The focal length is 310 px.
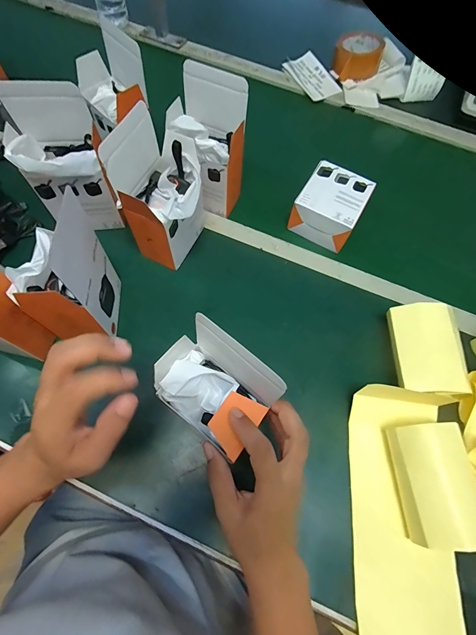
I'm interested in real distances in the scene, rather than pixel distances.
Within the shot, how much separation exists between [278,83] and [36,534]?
95.1cm

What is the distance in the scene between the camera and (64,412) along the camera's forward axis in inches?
8.61

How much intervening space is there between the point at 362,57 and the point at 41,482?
898 mm

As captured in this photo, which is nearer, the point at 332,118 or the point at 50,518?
the point at 50,518

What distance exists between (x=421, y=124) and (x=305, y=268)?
1.497 ft

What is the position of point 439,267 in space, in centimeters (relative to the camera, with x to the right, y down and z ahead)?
(49.0, -12.3, 75.3)

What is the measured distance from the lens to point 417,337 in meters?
0.398

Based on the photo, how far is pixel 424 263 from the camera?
0.774 meters

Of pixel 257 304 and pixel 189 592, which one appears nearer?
pixel 189 592

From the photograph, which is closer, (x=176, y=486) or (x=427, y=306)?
(x=176, y=486)

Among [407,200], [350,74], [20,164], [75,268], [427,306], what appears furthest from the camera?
[407,200]

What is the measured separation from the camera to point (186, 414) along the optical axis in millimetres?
302

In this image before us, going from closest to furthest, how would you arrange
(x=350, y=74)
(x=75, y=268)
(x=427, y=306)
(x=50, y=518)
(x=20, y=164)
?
(x=75, y=268) < (x=20, y=164) < (x=427, y=306) < (x=50, y=518) < (x=350, y=74)

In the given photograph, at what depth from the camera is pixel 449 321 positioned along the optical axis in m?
0.402

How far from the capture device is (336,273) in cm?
50.0

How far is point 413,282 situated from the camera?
783 millimetres

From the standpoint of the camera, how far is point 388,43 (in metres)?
0.660

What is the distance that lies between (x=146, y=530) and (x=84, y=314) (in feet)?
1.057

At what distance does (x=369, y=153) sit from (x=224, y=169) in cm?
53.1

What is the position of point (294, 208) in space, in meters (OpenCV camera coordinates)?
(0.090, -0.175, 0.495)

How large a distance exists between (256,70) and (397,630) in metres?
0.978

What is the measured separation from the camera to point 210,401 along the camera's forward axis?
0.301 metres

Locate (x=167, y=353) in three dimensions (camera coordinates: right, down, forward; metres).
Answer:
(-0.063, 0.032, 0.277)
